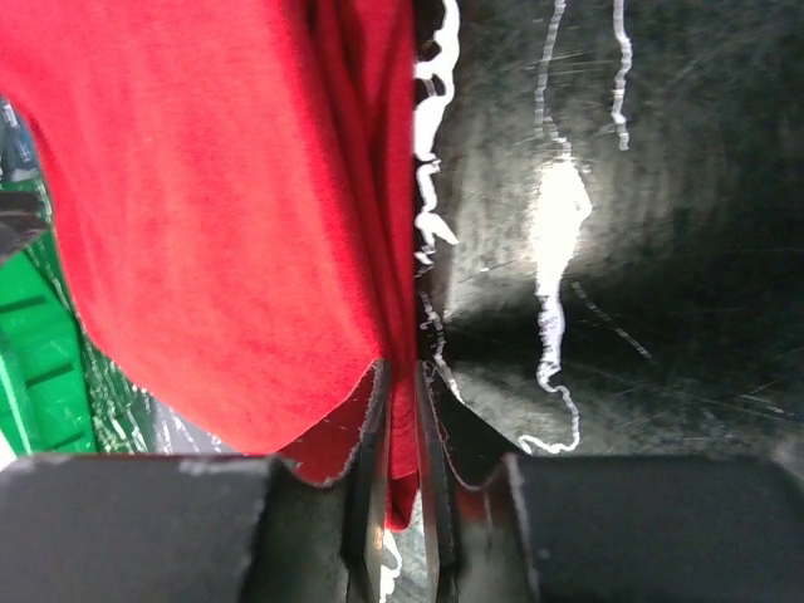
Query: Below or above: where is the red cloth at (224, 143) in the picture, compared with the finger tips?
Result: Above
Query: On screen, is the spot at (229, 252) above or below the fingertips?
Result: Above
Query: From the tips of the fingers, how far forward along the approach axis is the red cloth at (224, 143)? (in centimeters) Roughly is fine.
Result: 6
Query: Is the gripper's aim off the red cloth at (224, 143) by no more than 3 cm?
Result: No
